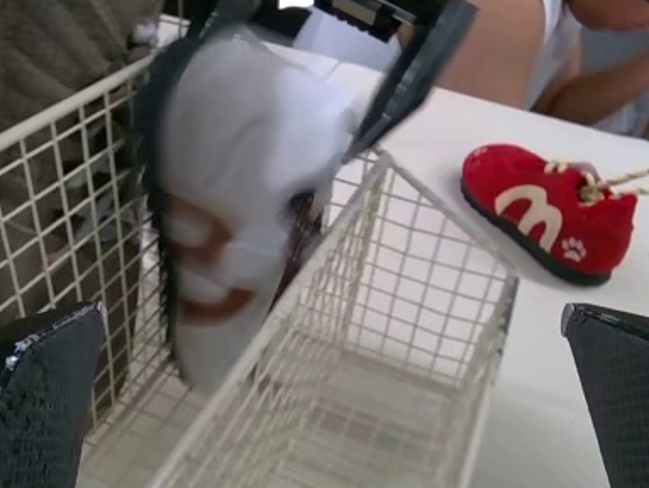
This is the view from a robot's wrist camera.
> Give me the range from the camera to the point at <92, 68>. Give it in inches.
8 in or so.
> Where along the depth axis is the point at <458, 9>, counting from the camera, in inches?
The camera is 9 in from the point at <458, 9>.
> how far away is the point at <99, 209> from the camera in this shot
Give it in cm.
The point at <99, 209> sits about 23 cm away.
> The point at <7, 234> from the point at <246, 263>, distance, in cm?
Straight line: 8 cm.
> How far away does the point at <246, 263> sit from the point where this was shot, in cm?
It's roughly 22 cm from the lens.
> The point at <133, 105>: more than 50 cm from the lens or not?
Nope
